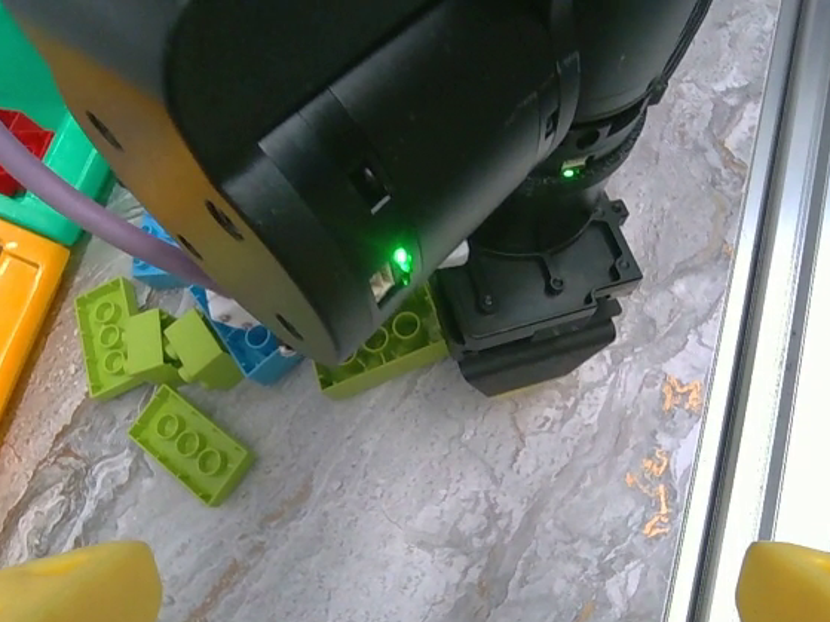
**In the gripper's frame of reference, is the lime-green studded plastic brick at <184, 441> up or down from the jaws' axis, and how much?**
Move the gripper 9.2 cm down.

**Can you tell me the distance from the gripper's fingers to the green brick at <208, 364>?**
The green brick at <208, 364> is 21.6 cm away.

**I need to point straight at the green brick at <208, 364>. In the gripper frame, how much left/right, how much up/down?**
It's 11.2 cm left and 5.0 cm down.

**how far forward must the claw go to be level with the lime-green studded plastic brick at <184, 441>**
Around 17.4 cm forward.

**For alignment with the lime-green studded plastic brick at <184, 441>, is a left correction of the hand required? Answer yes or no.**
yes

